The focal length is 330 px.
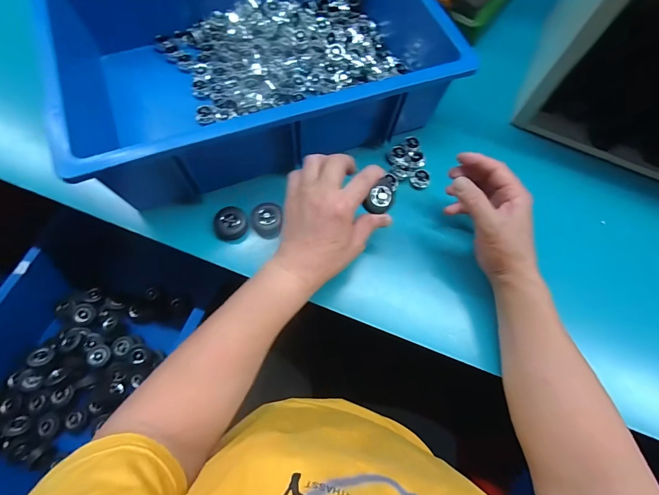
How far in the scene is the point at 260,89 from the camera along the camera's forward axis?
449mm

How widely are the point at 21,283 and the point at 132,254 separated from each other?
157 millimetres

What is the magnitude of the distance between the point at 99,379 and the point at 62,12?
52.7 cm

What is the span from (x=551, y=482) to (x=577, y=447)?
38 millimetres

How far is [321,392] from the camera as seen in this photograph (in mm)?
537

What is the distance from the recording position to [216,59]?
47.9 cm

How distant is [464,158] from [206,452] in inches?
14.66

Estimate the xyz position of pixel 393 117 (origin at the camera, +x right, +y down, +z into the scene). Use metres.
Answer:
(0.079, -0.160, 0.403)

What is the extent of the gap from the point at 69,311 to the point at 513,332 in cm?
67.6

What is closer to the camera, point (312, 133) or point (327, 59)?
point (312, 133)

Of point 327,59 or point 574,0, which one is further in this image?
point 574,0

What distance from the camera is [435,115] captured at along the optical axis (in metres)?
0.466

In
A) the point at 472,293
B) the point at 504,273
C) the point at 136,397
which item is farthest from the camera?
the point at 472,293

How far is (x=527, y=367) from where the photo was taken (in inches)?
12.37

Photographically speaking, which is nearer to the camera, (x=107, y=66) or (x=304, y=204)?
(x=304, y=204)

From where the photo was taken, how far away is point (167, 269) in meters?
0.577

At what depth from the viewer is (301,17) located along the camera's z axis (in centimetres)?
50.2

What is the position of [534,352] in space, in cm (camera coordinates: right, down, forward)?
(19.5, 10.0, 31.2)

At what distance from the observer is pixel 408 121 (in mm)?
465

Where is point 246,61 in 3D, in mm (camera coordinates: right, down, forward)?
(-120, -267, 471)

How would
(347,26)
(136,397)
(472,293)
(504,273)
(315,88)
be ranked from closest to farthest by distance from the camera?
(136,397) < (504,273) < (472,293) < (315,88) < (347,26)

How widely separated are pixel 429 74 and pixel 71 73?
1.526 ft

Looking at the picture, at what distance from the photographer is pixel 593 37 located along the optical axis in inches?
14.58
